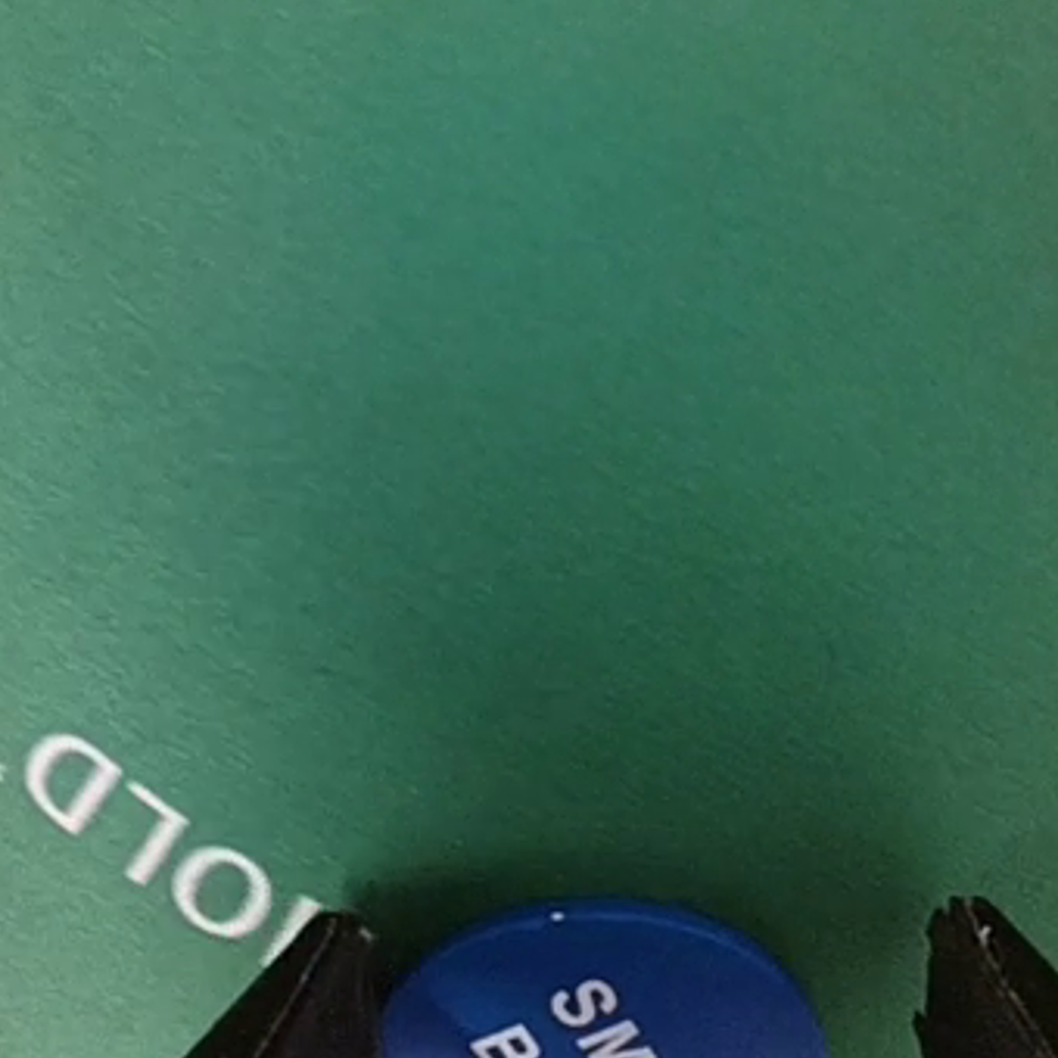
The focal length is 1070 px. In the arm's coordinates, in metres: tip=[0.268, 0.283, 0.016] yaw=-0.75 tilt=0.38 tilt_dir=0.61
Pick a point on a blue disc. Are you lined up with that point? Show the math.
Blue disc: pixel (589, 1037)
Going straight down, the gripper lands at: (655, 967)
Error right in the picture ≈ -0.006 m
Error up in the picture ≈ -0.005 m
Picture right, in the arm's axes = (cos(yaw), sin(yaw)) = (cos(-0.75), sin(-0.75)) = (0.732, -0.682)
Picture up, in the arm's axes = (-sin(yaw), cos(yaw)) = (0.682, 0.732)
Move = error right · picture right + error up · picture up = -0.006 · (0.732, -0.682) + (-0.005) · (0.682, 0.732) = (-0.008, 0.000) m
Goal = tip + move = (0.268, 0.283) + (-0.008, 0.000) = (0.260, 0.283) m
Length of the move = √((-0.008)² + 0.000²) = 0.008 m
Lined up (within 0.02 m)? 0.008 < 0.02, so yes
